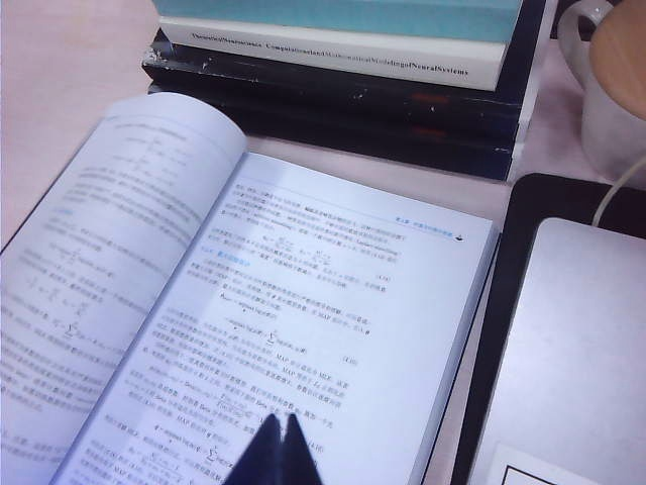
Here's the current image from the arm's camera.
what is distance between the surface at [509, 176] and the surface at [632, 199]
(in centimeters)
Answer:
The direct distance between the surface at [509, 176] and the surface at [632, 199] works out to 7.4 centimeters.
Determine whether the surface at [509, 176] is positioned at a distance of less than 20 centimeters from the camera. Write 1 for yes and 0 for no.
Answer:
0
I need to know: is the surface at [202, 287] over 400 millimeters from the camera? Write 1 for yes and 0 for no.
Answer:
0
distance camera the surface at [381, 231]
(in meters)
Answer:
In this image, the depth of the surface at [381, 231] is roughly 0.303 meters.
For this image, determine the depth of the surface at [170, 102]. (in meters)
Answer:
The surface at [170, 102] has a depth from the camera of 0.318 meters.
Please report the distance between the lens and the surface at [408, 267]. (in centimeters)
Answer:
From the viewpoint of this photo, the surface at [408, 267] is 28.9 centimeters away.
